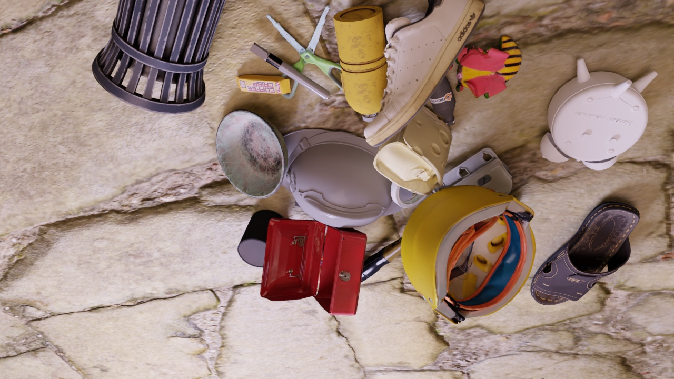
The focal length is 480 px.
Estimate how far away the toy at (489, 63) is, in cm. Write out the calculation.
Opposite edges: (455, 61), (521, 61)
True size across the line of sight ≈ 9.6 cm
Size in pixels = 521 - 455 = 66 px
Depth = focal length · true size / size in pixels = 480 · 9.6 / 66 = 69.8 cm
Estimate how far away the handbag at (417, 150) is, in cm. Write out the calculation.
Opposite edges: (390, 181), (448, 127)
True size across the line of sight ≈ 12.4 cm
Size in pixels = √((448 - 390)² + (181 - 127)²) = 79 px
Depth = focal length · true size / size in pixels = 480 · 12.4 / 79 = 75.3 cm
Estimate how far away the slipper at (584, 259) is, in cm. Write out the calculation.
Opposite edges: (634, 207), (543, 304)
True size across the line of sight ≈ 23.9 cm
Size in pixels = √((634 - 543)² + (304 - 207)²) = 133 px
Depth = focal length · true size / size in pixels = 480 · 23.9 / 133 = 86.3 cm
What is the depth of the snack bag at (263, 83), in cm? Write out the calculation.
Opposite edges: (237, 82), (290, 85)
True size across the line of sight ≈ 8.7 cm
Size in pixels = √((290 - 237)² + (85 - 82)²) = 53 px
Depth = focal length · true size / size in pixels = 480 · 8.7 / 53 = 78.8 cm
